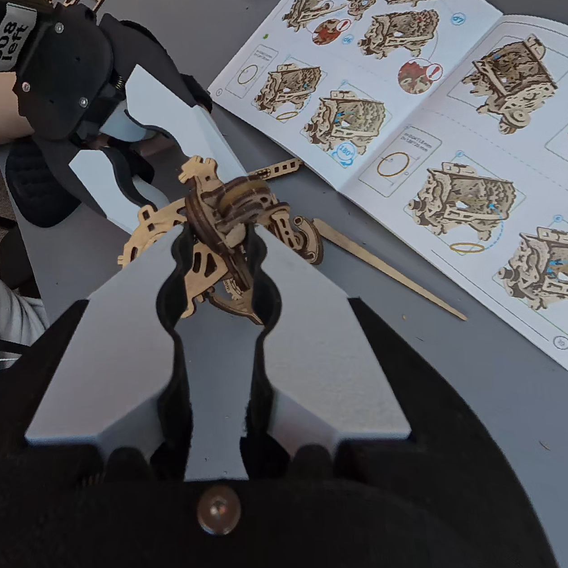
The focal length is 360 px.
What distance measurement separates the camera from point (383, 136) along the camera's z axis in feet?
0.80

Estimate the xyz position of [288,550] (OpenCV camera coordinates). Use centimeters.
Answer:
(0.0, 3.4, 5.0)

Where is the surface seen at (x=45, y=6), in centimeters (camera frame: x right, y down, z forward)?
(-13.8, -16.1, 17.7)

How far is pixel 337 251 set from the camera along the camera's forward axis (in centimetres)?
24.5

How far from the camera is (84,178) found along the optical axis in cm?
20.0

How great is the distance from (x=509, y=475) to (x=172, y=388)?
0.06 m

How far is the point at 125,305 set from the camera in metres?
0.09

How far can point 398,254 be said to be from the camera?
234 mm

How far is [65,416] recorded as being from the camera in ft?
0.20

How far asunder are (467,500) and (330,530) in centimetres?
2.3

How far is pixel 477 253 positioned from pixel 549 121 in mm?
79

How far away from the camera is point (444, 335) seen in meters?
0.22

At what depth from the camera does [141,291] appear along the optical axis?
9.2cm

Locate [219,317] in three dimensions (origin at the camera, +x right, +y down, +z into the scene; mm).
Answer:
(-50, 24, 263)

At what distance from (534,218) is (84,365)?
0.23m

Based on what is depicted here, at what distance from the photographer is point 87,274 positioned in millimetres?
308

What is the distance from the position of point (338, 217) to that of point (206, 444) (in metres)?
0.18
